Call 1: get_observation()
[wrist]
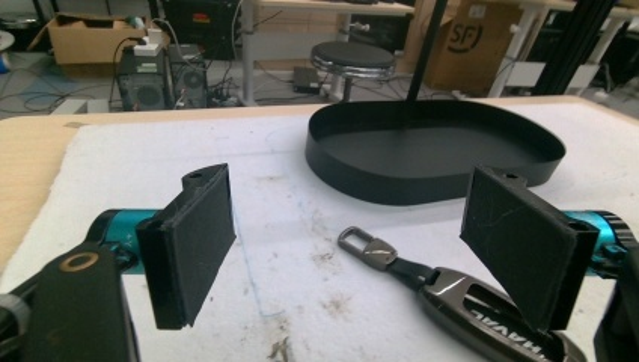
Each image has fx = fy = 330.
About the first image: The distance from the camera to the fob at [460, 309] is 18.3 centimeters.
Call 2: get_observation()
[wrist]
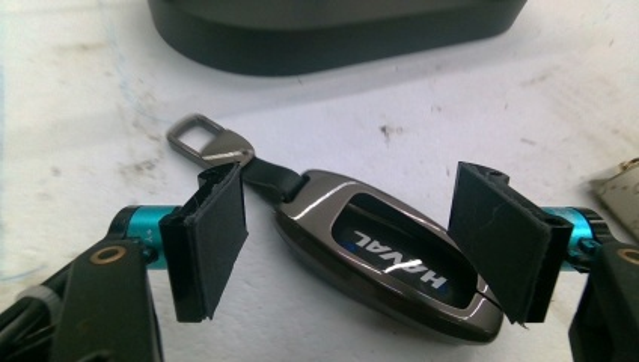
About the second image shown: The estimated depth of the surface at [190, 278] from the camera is 6.9 centimeters.
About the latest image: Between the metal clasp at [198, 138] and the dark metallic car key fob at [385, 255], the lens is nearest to the dark metallic car key fob.
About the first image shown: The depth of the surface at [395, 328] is 19.0 centimeters.
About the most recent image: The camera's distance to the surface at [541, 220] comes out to 6.8 centimeters.
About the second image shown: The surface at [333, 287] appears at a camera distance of 12.3 centimeters.
